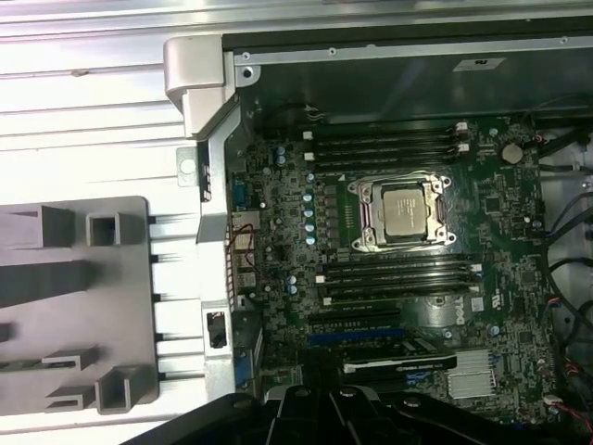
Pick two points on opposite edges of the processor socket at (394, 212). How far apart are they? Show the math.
Real span ≈ 8.3 cm
Edges: (361, 215), (445, 208)
Span in the image = √((445 - 361)² + (215 - 208)²) = 84 px
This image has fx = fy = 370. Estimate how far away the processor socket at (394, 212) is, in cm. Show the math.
Distance = focal length × real span / span in the image = 370 × 8.3 / 84 = 36.6 cm
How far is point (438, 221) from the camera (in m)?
0.356
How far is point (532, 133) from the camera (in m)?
0.365
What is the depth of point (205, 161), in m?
0.223
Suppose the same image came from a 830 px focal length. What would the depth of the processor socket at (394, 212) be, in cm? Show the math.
Distance = focal length × real span / span in the image = 830 × 8.3 / 84 = 82.0 cm
